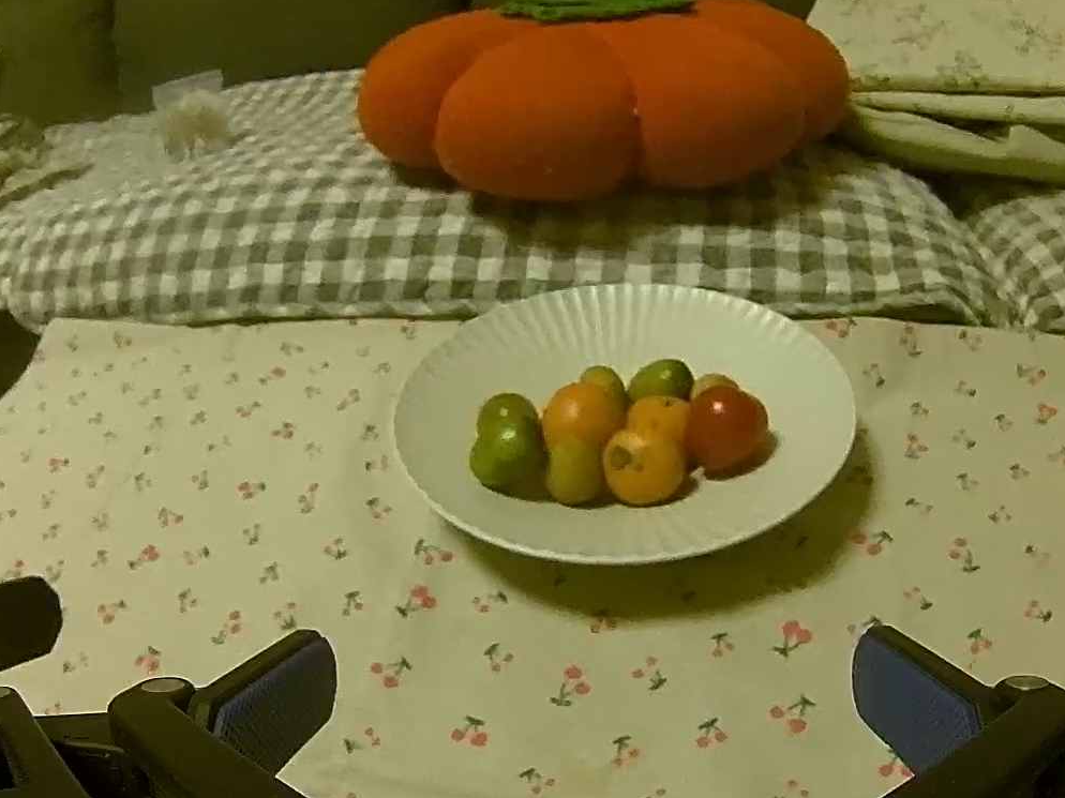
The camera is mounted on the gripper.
| the red tomato near (729, 421) width | 0.03 metres. |
| deeper object, the red tomato near (729, 421) vs the orange pumpkin-shaped cushion near (568, 96) | The orange pumpkin-shaped cushion. |
| deeper object, the white plate near (538, 344) vs the cherry-print cloth near (1032, 503) | The white plate. |
